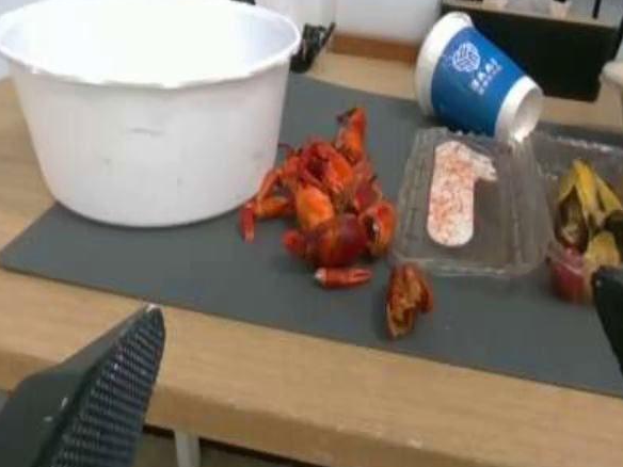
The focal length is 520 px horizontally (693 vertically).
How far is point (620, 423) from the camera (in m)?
0.25
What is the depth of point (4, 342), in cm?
25.7
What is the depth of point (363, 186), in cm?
36.3
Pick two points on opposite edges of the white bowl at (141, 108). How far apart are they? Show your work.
Real size ≈ 16.5 cm
Opposite edges: (21, 108), (282, 108)
Apparent size = 282 − 21 = 261 px
